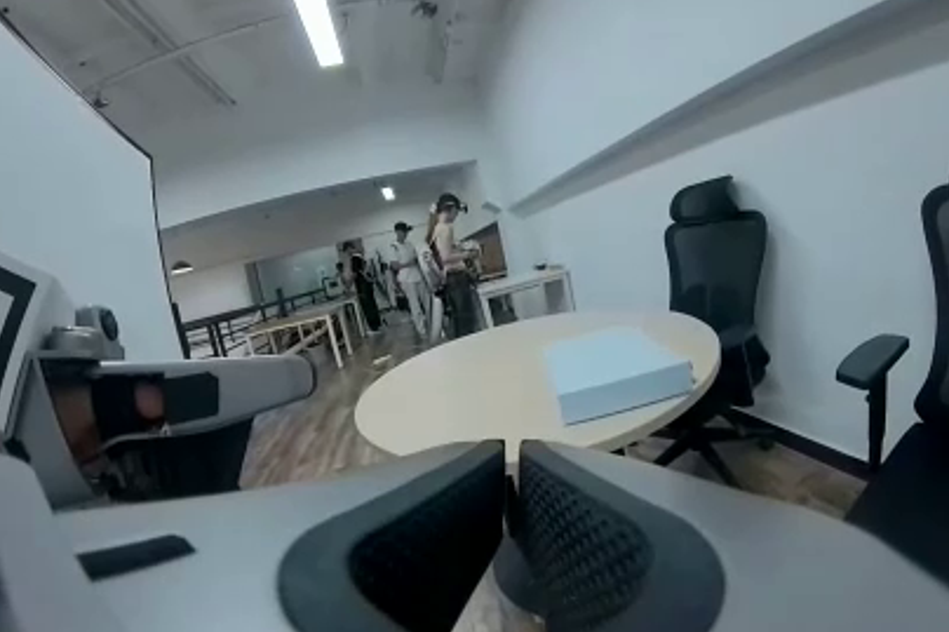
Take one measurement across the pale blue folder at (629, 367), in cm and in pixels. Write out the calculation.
True span ≈ 23.4 cm
Edge pixels: (554, 386), (678, 356)
Apparent span = √((678 - 554)² + (386 - 356)²) = 128 px
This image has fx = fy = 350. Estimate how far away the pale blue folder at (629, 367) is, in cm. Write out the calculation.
Depth = focal length · true span / apparent span = 350 · 23.4 / 128 = 64.0 cm
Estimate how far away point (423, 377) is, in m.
0.989
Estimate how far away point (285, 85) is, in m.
3.470
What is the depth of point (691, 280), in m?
1.440
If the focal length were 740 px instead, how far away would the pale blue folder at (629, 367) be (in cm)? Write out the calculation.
Depth = focal length · true span / apparent span = 740 · 23.4 / 128 = 135.3 cm
